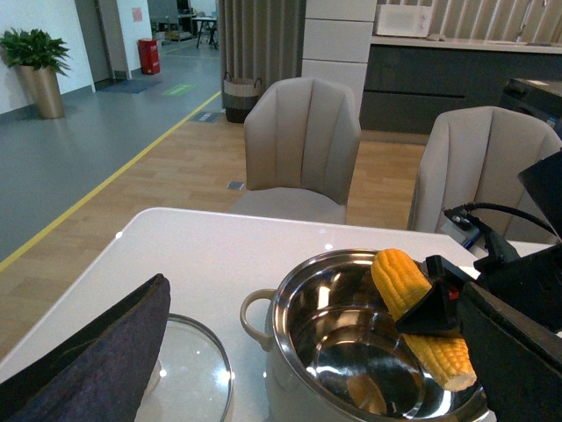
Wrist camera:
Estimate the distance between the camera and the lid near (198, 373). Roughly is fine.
around 471 mm
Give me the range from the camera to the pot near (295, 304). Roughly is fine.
around 418 mm
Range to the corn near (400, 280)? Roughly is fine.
around 326 mm
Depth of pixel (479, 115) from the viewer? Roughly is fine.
around 1103 mm
